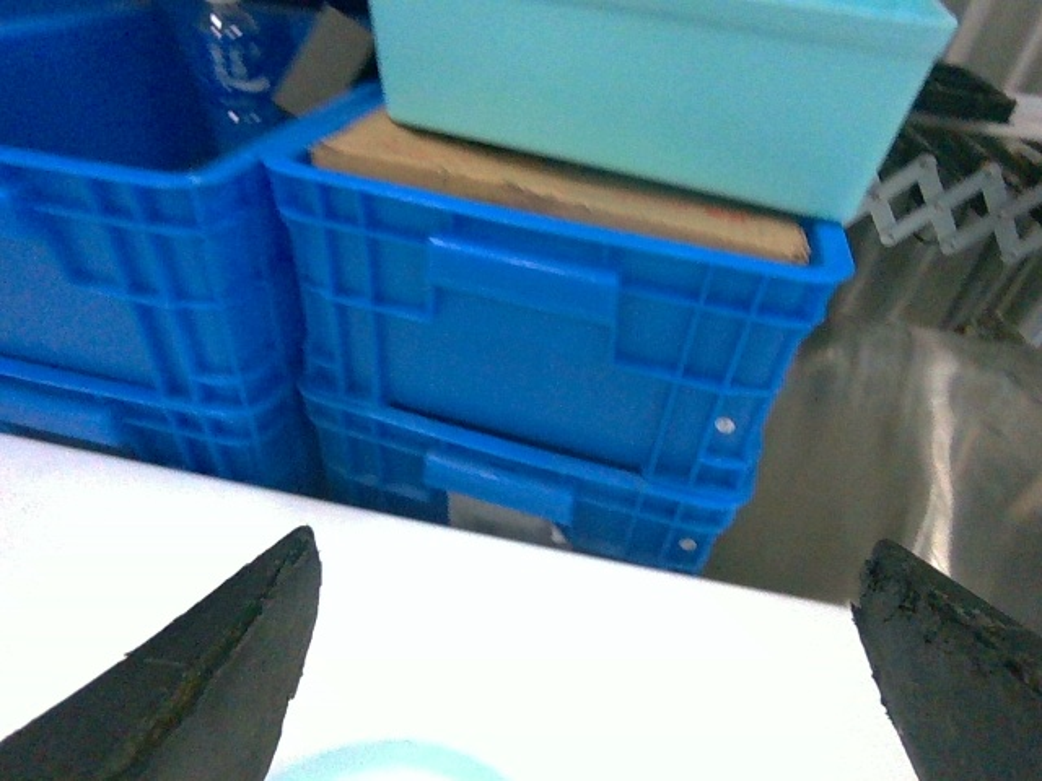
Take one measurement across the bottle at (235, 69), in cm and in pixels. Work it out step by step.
True span ~ 5.9 cm
Edge pixels: (206, 76), (268, 63)
Apparent span = sqrt((268 - 206)**2 + (76 - 63)**2) = 63 px
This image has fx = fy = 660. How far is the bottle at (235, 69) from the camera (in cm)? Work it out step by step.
Distance = focal length * true span / apparent span = 660 * 5.9 / 63 = 61.8 cm
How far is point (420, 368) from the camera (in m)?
0.418
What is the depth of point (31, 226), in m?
0.352
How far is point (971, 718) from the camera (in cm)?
7.9
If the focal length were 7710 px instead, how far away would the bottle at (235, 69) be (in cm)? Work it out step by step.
Distance = focal length * true span / apparent span = 7710 * 5.9 / 63 = 722.0 cm
